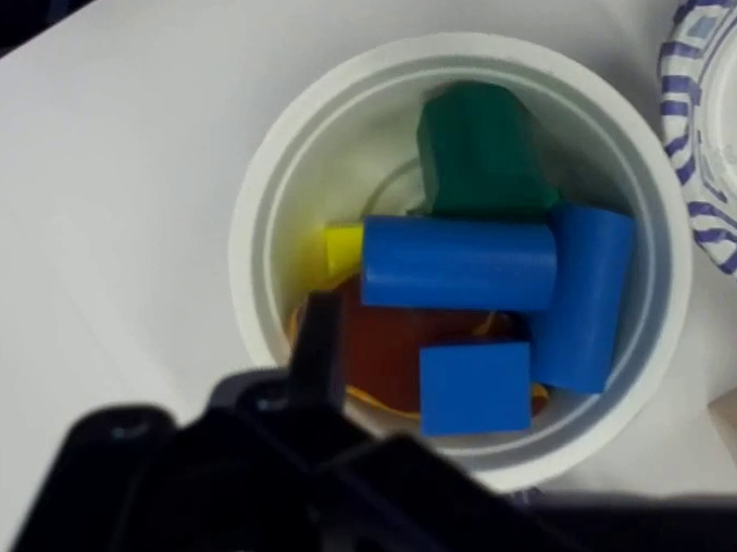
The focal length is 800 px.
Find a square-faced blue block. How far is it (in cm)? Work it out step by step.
Pixel: (474, 387)
Edges: (421, 391), (530, 386)
Apparent size = √((530 − 421)² + (391 − 386)²) = 109 px
True size ≈ 3.8 cm
Depth = focal length × true size ÷ apparent size = 800 × 3.8 ÷ 109 = 27.9 cm
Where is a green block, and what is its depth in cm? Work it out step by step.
Pixel: (479, 151)
Edges: (481, 81), (493, 219)
Apparent size = √((493 − 481)² + (219 − 81)²) = 139 px
True size ≈ 4.9 cm
Depth = focal length × true size ÷ apparent size = 800 × 4.9 ÷ 139 = 28.2 cm
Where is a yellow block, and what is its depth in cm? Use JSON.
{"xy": [341, 249], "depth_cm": 29.5}
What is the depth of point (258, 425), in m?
0.110
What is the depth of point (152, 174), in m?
0.324
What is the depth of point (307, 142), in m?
0.268
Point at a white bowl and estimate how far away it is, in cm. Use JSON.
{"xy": [358, 154], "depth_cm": 29.5}
